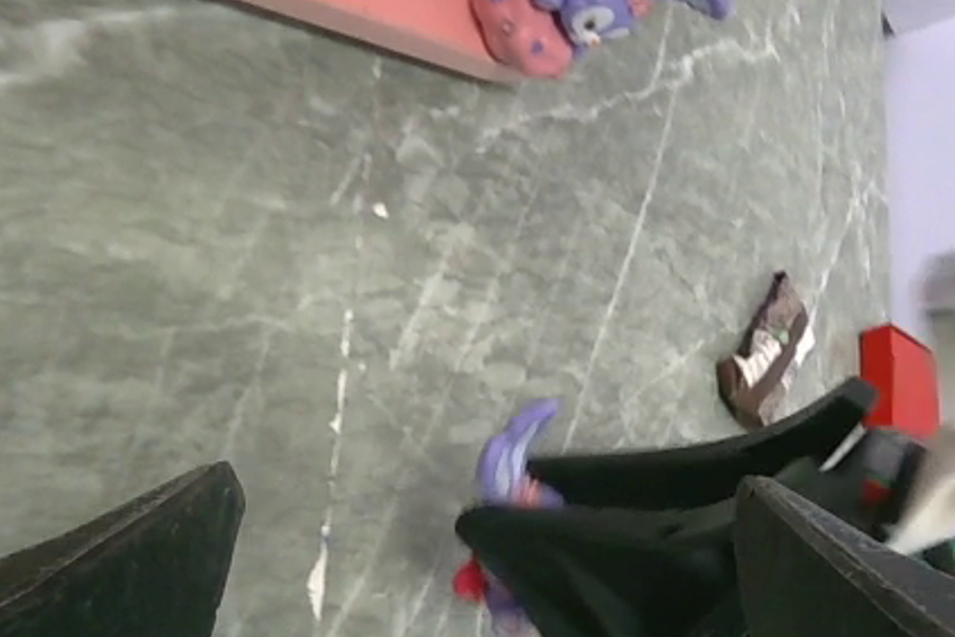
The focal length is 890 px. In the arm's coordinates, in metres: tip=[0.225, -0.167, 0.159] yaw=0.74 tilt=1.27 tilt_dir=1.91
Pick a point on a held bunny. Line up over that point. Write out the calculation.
Held bunny: at (516, 453)
Where the gripper would land: (77, 511)
Offset right in the image ≈ 0.130 m
Offset up in the image ≈ 0.026 m
Image right, in the arm's axes = (cos(yaw), sin(yaw)) = (cos(0.74), sin(0.74)) = (0.738, 0.674)
Image up, in the arm's axes = (-sin(yaw), cos(yaw)) = (-0.674, 0.738)
Move = offset right * image right + offset up * image up = 0.130 * (0.738, 0.674) + 0.026 * (-0.674, 0.738) = (0.078, 0.107) m
Goal = tip + move = (0.225, -0.167) + (0.078, 0.107) = (0.303, -0.060) m
Length of the move = sqrt(0.078^2 + 0.107^2) = 0.132 m
Already lined up (within 0.02 m)? 0.132 >= 0.02, so no
